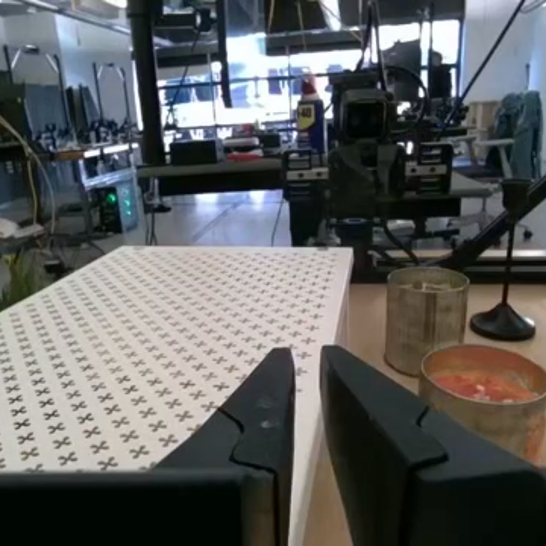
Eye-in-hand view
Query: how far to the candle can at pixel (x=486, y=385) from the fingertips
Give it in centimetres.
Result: 25.7 centimetres
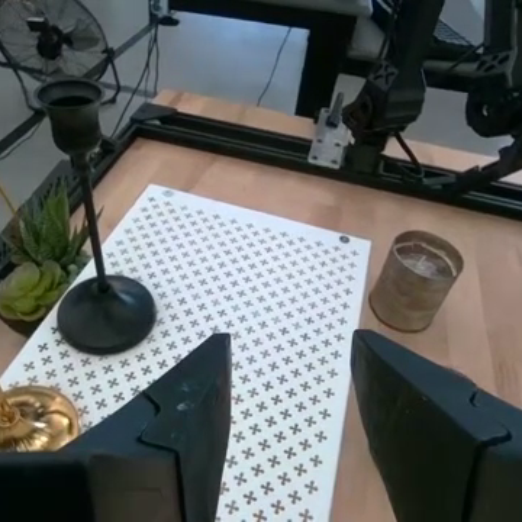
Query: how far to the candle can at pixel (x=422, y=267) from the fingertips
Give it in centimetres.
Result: 43.1 centimetres
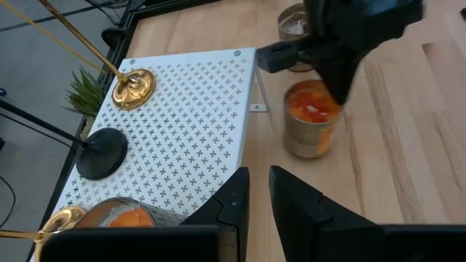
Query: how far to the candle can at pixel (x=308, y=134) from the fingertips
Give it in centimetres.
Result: 22.1 centimetres
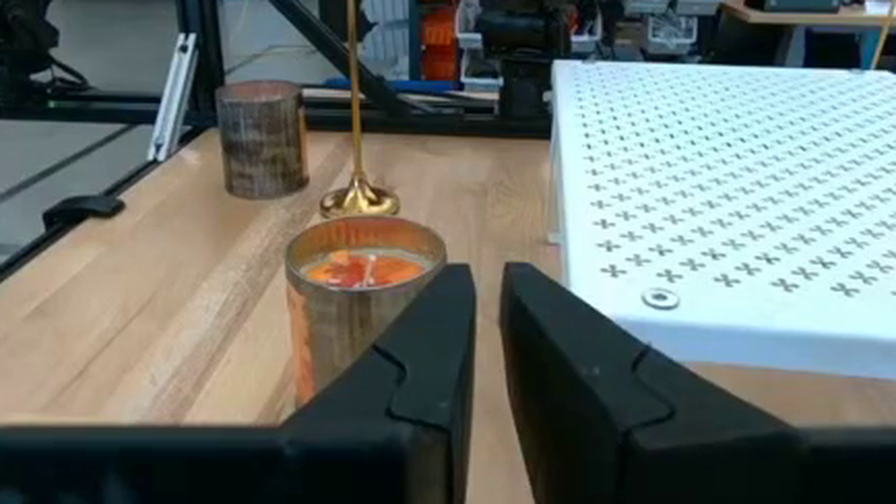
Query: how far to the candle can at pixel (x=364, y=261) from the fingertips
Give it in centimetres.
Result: 20.1 centimetres
